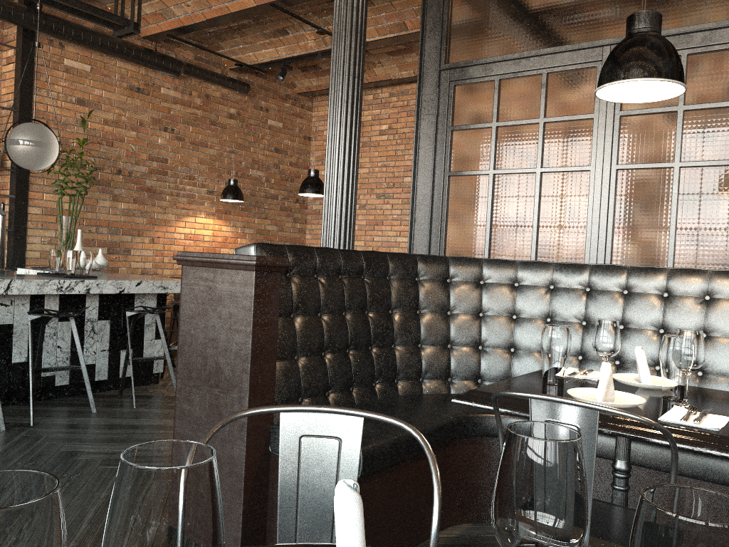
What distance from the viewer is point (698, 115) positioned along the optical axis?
3.33 meters

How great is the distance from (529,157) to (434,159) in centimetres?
65

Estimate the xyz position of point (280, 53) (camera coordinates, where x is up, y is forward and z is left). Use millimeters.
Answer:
(2588, 7438, 994)

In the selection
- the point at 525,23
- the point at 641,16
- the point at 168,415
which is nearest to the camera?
the point at 641,16

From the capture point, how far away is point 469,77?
13.5 ft

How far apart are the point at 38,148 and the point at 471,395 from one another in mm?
3803

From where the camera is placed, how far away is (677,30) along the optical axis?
3373mm

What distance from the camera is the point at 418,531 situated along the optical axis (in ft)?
8.50

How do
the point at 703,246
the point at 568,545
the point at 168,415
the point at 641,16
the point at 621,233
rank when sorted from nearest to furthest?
1. the point at 568,545
2. the point at 641,16
3. the point at 703,246
4. the point at 621,233
5. the point at 168,415

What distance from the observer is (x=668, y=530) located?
52 centimetres

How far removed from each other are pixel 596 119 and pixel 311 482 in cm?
305

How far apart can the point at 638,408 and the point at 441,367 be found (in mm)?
1419

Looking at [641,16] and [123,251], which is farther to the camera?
[123,251]

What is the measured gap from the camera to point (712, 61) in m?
3.30

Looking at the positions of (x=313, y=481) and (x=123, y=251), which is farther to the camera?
(x=123, y=251)

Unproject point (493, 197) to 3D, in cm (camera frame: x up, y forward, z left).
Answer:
(48, 403, -82)

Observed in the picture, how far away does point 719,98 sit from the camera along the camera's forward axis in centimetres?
328

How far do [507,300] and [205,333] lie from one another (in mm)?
1628

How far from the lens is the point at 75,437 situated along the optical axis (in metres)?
3.78

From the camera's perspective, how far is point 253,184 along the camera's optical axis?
849cm

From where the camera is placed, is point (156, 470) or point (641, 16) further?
point (641, 16)

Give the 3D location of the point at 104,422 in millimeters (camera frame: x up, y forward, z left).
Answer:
(-977, 4135, 1704)

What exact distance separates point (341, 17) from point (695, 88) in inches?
77.8
